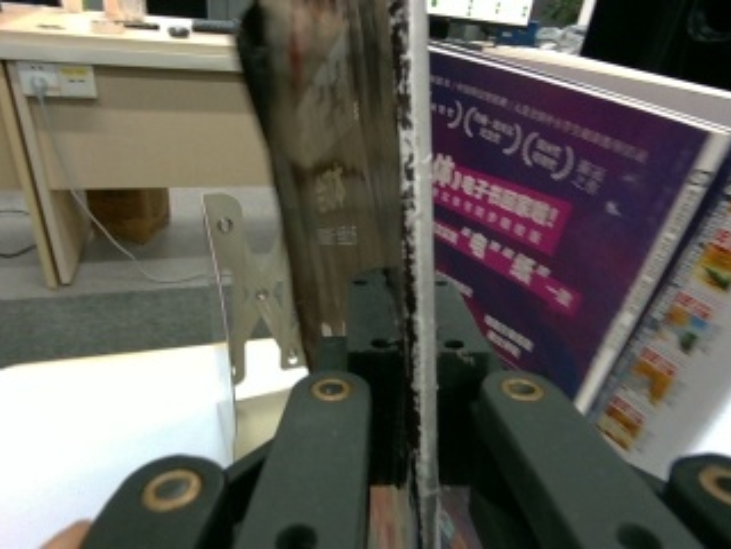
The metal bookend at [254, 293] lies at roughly 0.342 m from the camera.
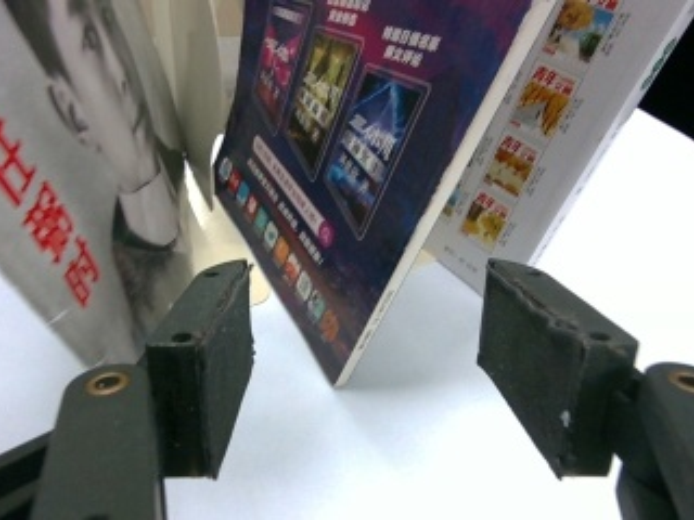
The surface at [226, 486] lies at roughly 0.193 m from the camera.
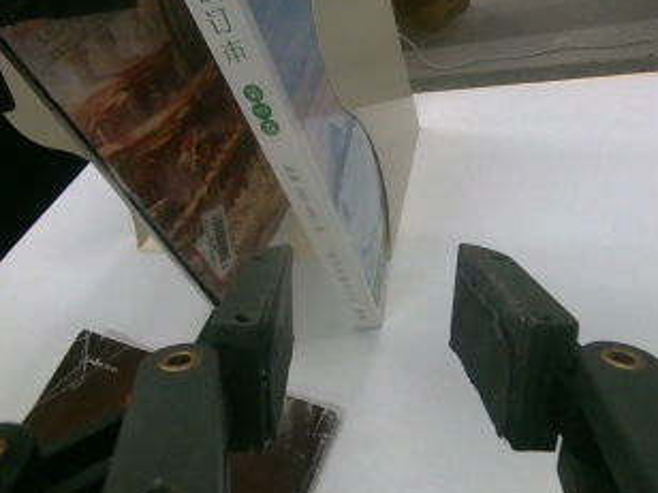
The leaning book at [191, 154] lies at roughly 0.260 m from the camera.
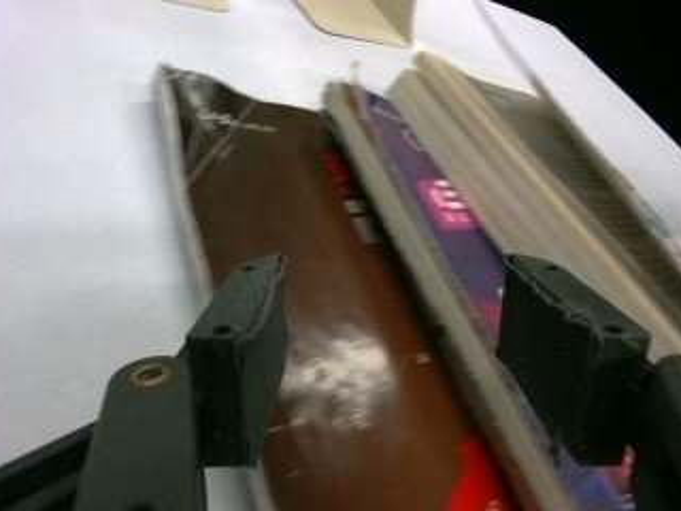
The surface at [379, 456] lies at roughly 0.128 m from the camera.
